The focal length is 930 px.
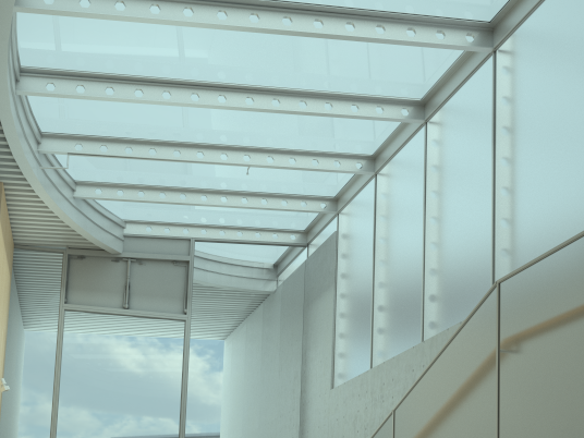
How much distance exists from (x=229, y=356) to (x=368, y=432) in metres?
3.99

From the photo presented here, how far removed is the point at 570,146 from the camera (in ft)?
25.4

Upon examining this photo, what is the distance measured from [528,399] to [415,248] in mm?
6345

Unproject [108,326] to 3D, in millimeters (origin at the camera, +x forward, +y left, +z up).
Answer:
(14502, 2895, -1676)

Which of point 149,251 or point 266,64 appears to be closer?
point 266,64

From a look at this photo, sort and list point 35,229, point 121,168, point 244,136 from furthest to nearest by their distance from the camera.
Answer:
point 35,229, point 121,168, point 244,136

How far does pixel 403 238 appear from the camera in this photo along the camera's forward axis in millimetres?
11240

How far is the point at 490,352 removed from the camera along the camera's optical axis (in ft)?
16.3

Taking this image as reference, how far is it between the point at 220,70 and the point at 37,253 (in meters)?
5.85

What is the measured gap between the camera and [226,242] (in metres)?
15.4

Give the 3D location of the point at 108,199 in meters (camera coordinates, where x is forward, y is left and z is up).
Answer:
(13.42, 2.61, 0.25)

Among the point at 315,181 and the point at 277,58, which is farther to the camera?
the point at 315,181

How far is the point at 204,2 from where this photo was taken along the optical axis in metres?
8.82

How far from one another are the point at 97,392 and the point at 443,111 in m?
6.98

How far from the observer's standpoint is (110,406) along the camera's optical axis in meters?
14.1

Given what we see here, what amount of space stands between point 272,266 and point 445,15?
697cm

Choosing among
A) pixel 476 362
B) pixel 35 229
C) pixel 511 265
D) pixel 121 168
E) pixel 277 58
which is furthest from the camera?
pixel 35 229

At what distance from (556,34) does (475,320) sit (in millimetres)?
3883

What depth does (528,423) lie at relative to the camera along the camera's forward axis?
4.44 m

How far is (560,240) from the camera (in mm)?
7626

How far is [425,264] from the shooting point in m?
10.4

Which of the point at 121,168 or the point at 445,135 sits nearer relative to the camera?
the point at 445,135

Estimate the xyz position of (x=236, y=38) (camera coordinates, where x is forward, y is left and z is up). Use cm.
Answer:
(955, 54, 170)
